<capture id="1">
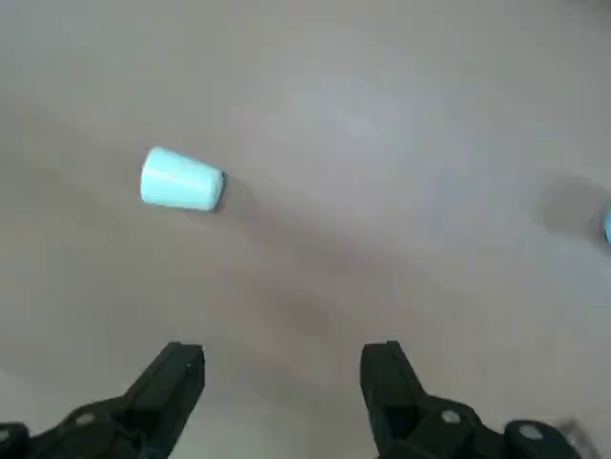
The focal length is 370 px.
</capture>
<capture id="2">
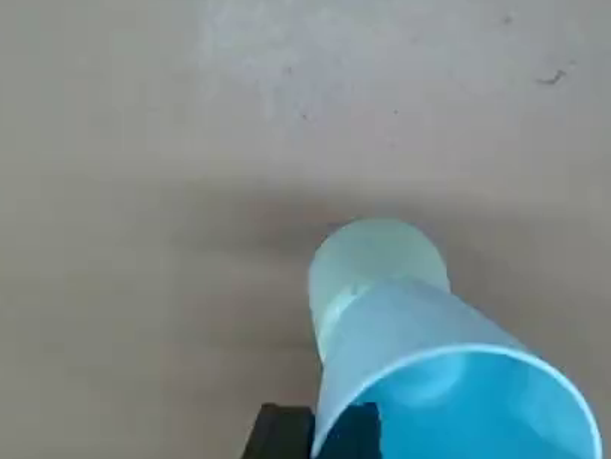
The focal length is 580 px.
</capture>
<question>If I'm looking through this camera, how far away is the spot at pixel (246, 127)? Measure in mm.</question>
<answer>294</answer>
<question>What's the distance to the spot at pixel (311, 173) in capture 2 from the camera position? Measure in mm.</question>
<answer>296</answer>
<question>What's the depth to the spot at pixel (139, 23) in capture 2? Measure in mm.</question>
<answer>288</answer>
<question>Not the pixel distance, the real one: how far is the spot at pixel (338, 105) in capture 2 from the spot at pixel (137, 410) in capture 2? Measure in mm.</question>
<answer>199</answer>
